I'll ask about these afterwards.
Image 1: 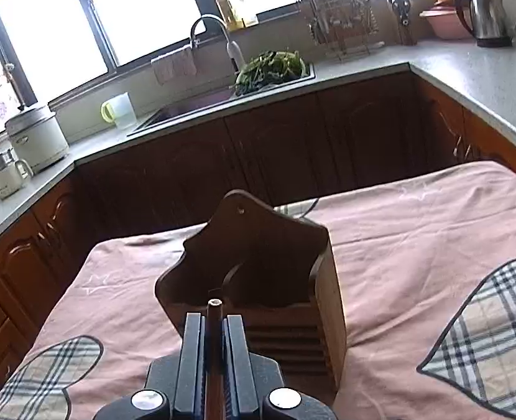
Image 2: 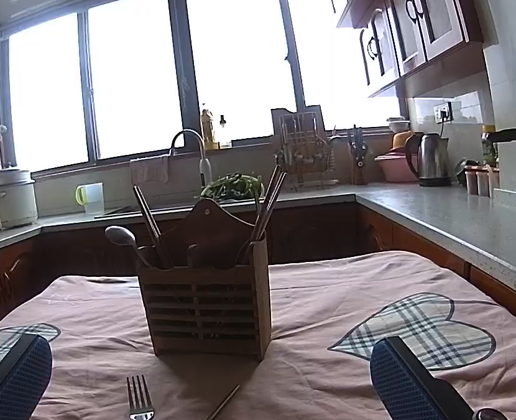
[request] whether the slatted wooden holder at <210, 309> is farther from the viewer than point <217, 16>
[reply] No.
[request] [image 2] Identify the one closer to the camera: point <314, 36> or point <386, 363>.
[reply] Point <386, 363>.
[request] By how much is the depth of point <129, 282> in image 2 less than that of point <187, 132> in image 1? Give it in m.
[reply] 0.66 meters.
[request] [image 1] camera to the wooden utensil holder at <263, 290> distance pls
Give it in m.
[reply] 0.33 meters.
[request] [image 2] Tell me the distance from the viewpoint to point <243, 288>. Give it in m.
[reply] 0.42 meters.
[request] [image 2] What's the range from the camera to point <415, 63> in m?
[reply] 1.31 meters.
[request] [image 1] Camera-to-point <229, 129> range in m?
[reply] 1.40 meters.
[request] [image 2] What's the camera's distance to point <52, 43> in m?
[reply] 2.23 meters.
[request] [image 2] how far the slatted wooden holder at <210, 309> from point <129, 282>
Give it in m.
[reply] 0.41 meters.
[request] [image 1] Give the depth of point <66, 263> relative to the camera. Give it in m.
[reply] 1.40 meters.
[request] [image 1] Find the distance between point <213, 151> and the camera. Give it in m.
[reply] 1.46 meters.
